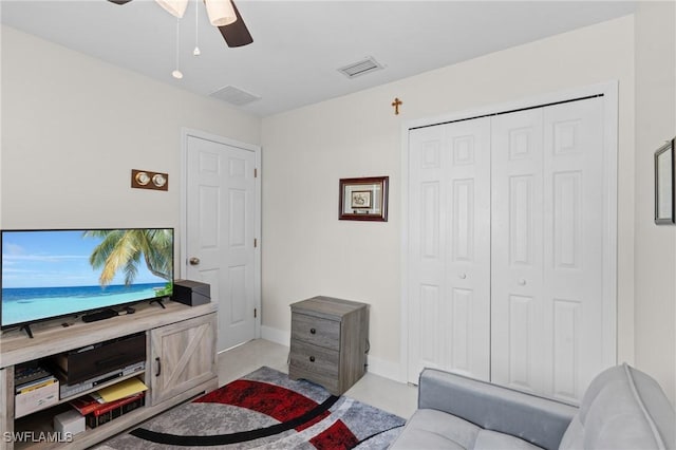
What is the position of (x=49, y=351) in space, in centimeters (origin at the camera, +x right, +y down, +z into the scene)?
(-155, 68, 175)

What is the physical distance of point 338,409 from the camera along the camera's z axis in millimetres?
2389

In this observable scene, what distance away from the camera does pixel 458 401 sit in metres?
1.62

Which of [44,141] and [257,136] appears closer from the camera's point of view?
[44,141]

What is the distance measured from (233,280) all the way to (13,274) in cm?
187

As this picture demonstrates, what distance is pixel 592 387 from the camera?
4.17 ft

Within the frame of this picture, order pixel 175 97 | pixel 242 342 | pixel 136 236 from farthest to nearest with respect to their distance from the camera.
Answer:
pixel 242 342 → pixel 175 97 → pixel 136 236

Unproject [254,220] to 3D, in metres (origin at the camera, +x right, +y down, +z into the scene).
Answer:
(-0.96, -0.05, 3.74)

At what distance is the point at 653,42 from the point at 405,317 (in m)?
2.29

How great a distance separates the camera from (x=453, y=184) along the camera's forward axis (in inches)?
101

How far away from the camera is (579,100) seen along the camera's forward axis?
2100 mm

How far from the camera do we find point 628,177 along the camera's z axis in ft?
6.37

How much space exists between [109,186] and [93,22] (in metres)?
1.12

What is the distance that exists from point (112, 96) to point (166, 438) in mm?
2501

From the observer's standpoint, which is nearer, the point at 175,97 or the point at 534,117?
the point at 534,117

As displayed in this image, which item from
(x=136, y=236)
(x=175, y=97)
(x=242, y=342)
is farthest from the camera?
(x=242, y=342)

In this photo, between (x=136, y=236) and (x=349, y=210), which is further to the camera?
(x=349, y=210)

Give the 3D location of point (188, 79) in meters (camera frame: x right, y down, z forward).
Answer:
(-1.30, -1.26, 2.82)

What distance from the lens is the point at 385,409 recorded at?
239 cm

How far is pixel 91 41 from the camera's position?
7.38 ft

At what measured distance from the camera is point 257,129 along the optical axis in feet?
12.4

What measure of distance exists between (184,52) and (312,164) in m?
1.47

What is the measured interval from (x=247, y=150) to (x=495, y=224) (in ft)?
8.66
